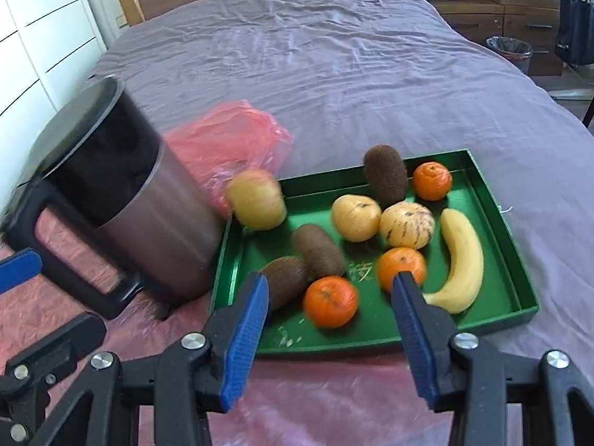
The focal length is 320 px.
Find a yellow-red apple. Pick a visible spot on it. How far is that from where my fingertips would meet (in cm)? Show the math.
Where the fingertips would meet: at (331, 285), depth ≈ 12.9 cm
Yellow-red apple: at (256, 199), depth ≈ 34.4 cm
Forward = object depth - fingertip depth = 34.4 - 12.9 = 21.5 cm
Right of the fingertips ≈ -8.0 cm
Down from the fingertips ≈ -3.3 cm
Straight-line distance = √(forward² + right² + down²) = √(21.5² + (-8.0)² + (-3.3)²) = 23.2 cm
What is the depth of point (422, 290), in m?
0.283
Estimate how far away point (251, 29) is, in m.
0.994
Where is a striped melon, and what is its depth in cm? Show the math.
Position in the image: (406, 225)
Edges: (380, 222), (434, 227)
Size in the image = √((434 - 380)² + (227 - 222)²) = 54 px
Real size ≈ 5.3 cm
Depth = focal length × real size / size in the image = 320 × 5.3 / 54 = 31.4 cm
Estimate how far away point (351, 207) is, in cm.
32.2
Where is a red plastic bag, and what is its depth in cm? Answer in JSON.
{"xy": [228, 143], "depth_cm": 47.9}
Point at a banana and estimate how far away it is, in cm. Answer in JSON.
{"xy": [461, 263], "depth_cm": 26.7}
